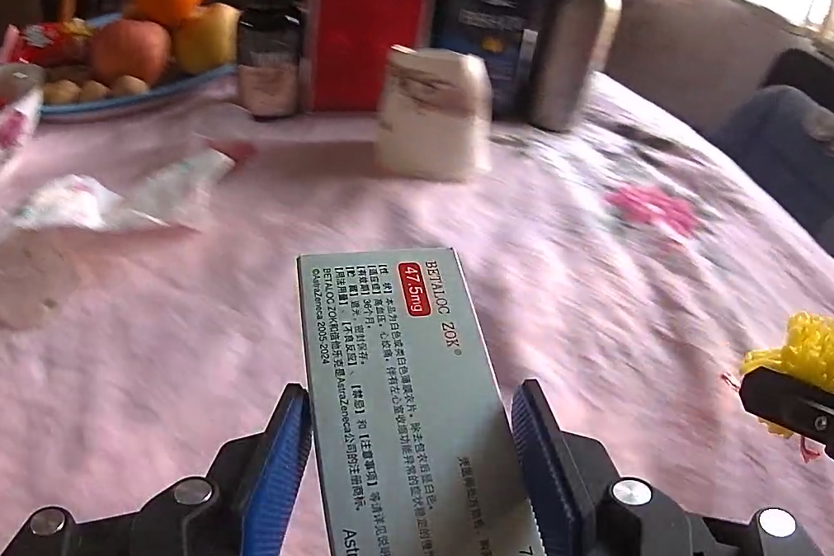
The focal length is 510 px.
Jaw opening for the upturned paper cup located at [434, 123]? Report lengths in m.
0.078 m.
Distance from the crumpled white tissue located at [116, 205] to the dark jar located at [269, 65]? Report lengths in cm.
17.5 cm.
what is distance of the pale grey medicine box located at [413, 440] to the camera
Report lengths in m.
0.112 m.
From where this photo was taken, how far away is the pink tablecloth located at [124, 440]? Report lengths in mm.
175 mm.
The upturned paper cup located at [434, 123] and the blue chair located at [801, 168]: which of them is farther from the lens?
The blue chair.
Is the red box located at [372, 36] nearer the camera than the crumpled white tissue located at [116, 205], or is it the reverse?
The crumpled white tissue.
